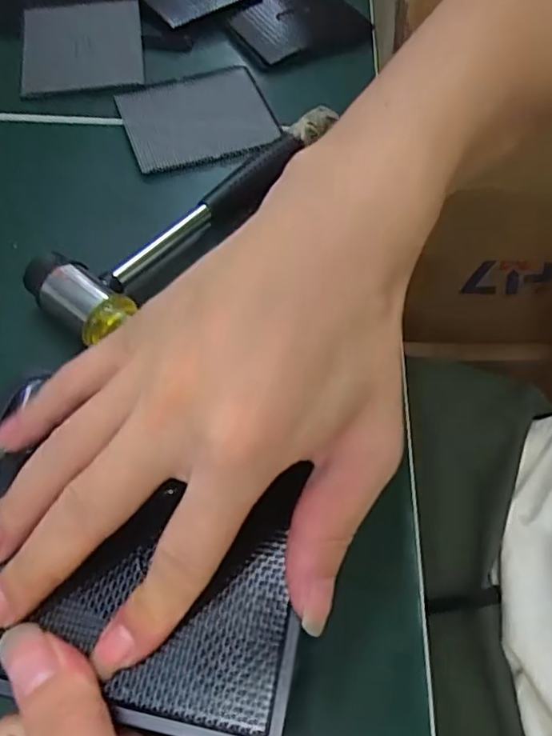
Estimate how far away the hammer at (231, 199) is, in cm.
38.6
